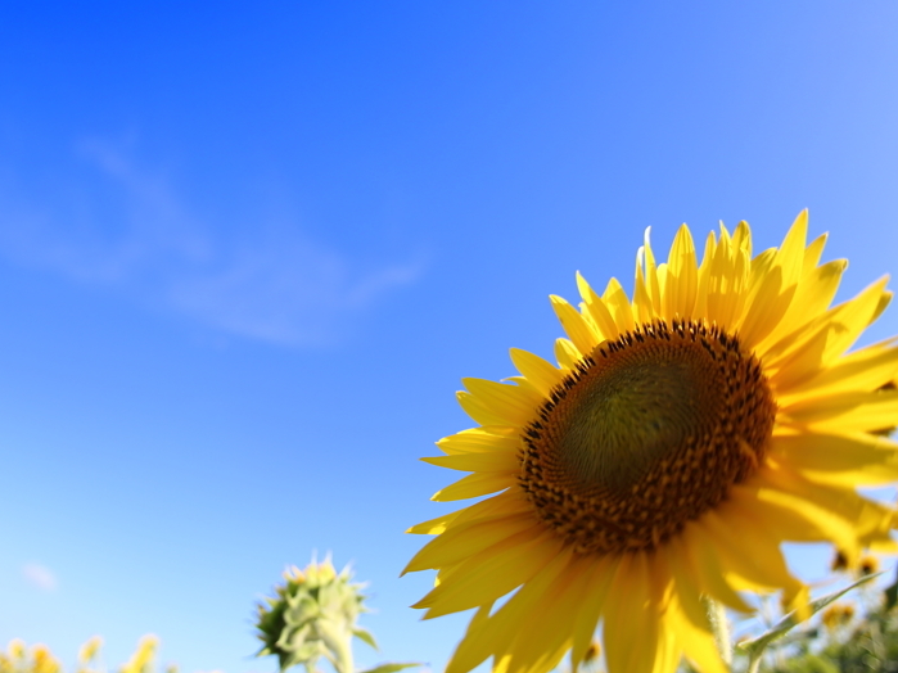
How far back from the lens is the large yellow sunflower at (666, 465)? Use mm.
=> 271 millimeters.
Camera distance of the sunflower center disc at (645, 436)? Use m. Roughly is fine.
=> 0.28 meters.
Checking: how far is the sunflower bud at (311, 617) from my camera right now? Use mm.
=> 456 millimeters.
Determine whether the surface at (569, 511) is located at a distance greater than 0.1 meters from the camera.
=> Yes.
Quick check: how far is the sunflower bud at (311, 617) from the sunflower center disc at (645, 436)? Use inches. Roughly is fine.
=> 10 inches.
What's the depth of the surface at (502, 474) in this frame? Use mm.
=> 343 millimeters.
